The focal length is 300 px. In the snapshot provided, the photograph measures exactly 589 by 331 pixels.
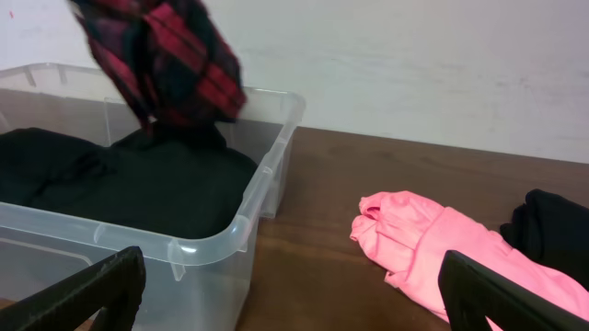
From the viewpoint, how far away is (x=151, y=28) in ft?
0.741

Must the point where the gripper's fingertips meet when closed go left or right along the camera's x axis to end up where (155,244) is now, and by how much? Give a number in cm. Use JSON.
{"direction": "left", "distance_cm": 7.0}

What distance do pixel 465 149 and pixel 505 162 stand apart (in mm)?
70

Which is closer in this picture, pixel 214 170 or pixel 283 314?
pixel 283 314

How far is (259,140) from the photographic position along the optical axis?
0.405 metres

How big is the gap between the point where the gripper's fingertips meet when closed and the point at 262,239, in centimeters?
25.3

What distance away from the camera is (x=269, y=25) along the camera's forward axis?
54.3 centimetres

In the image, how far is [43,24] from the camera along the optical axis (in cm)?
60.5

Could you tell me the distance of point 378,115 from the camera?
1.932 ft

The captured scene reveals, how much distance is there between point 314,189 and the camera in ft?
1.421

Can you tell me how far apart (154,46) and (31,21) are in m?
0.600

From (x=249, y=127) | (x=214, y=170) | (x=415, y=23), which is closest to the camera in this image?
(x=214, y=170)

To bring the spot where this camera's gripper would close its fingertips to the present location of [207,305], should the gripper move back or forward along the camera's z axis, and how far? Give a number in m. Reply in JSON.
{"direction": "forward", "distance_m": 0.094}

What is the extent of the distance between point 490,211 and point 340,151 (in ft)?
0.806

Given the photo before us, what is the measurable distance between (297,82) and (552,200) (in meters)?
0.430

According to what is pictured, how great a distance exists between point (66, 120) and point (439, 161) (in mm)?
611

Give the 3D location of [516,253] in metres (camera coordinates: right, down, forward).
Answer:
(0.219, 0.087, 0.287)

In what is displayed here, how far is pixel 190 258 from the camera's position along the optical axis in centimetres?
14.8

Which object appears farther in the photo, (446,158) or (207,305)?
(446,158)

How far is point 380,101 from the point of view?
0.576m

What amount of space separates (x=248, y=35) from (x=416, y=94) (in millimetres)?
334

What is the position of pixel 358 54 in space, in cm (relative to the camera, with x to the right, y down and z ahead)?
(12.2, -20.0, 54.3)

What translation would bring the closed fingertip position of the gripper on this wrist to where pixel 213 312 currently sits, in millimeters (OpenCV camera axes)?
(-51, 63, 102)

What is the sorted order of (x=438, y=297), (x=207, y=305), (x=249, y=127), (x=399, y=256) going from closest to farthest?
1. (x=207, y=305)
2. (x=438, y=297)
3. (x=399, y=256)
4. (x=249, y=127)

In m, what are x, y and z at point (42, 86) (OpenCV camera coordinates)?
(-0.348, -0.108, 0.413)

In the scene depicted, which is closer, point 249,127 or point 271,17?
point 249,127

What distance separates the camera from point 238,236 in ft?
0.524
